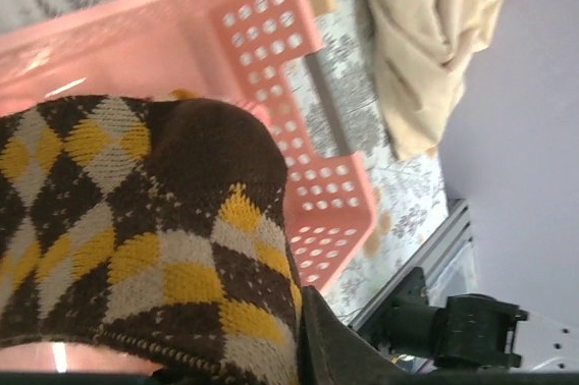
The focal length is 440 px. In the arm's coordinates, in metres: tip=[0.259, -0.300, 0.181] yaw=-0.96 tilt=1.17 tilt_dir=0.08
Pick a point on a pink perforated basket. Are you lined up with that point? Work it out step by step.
Pink perforated basket: pixel (209, 41)
Going straight down, the gripper lands at: (70, 275)
Offset right in the image ≈ 0.095 m
Offset up in the image ≈ 0.175 m
Image right, in the arm's axes = (cos(yaw), sin(yaw)) = (cos(-0.96), sin(-0.96)) = (0.574, -0.819)
Image up, in the arm's axes = (-sin(yaw), cos(yaw)) = (0.819, 0.574)
Move = offset right × image right + offset up × image up = 0.095 × (0.574, -0.819) + 0.175 × (0.819, 0.574) = (0.198, 0.023) m
Target = tip + move = (0.259, -0.300) + (0.198, 0.023) = (0.457, -0.277) m
Length of the move = √(0.198² + 0.023²) = 0.199 m
Lined up (within 0.02 m)? 0.199 ≥ 0.02, so no
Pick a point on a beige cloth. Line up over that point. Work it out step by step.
Beige cloth: pixel (433, 20)
Going straight down, the gripper lands at: (70, 275)
Offset right in the image ≈ 0.329 m
Offset up in the image ≈ 0.261 m
Image right, in the arm's axes = (cos(yaw), sin(yaw)) = (cos(-0.96), sin(-0.96)) = (0.574, -0.819)
Image up, in the arm's axes = (-sin(yaw), cos(yaw)) = (0.819, 0.574)
Move = offset right × image right + offset up × image up = 0.329 × (0.574, -0.819) + 0.261 × (0.819, 0.574) = (0.403, -0.120) m
Target = tip + move = (0.259, -0.300) + (0.403, -0.120) = (0.662, -0.420) m
Length of the move = √(0.403² + (-0.120)²) = 0.420 m
Lined up before the move (within 0.02 m)? 0.420 ≥ 0.02, so no
